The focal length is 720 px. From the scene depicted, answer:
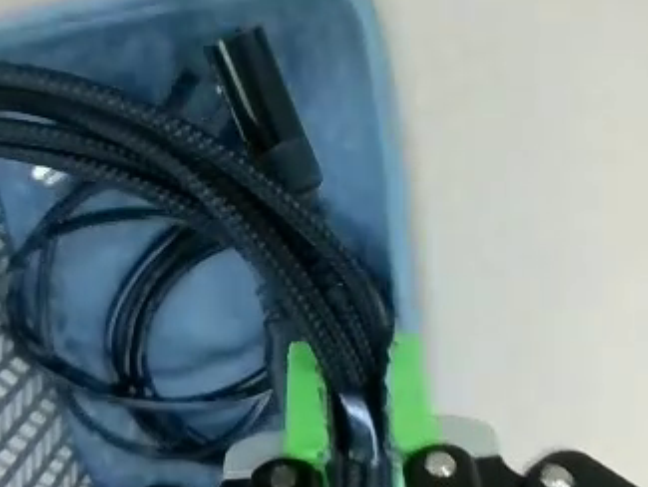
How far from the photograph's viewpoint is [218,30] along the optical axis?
314 mm

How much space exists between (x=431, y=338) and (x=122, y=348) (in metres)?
0.163

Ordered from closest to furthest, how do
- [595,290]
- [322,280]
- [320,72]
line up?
1. [322,280]
2. [320,72]
3. [595,290]

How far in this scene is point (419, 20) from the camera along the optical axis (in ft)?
1.016

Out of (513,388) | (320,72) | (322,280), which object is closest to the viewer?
(322,280)

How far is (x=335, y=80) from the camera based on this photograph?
31.9 centimetres

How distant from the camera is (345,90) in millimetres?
320

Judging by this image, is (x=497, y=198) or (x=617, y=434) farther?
(x=617, y=434)

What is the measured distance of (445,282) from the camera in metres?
0.355

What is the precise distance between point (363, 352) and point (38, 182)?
25.9 cm

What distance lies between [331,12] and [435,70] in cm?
5.3

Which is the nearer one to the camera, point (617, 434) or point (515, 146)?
point (515, 146)

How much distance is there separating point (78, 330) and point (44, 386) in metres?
0.043

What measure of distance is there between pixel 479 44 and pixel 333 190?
0.095 metres

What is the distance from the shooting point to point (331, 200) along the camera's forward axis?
0.341 meters

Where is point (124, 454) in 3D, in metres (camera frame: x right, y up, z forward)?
(-0.118, -0.128, 0.412)

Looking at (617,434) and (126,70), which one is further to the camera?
(617,434)

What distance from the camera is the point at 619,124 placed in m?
0.319

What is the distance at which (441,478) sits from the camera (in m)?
0.107

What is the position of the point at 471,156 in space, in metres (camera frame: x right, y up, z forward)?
(0.069, 0.040, 0.331)

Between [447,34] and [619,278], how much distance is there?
14.9cm

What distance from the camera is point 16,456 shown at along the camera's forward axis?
0.353m

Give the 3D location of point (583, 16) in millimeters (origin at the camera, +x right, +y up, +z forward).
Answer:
(119, 100, 303)
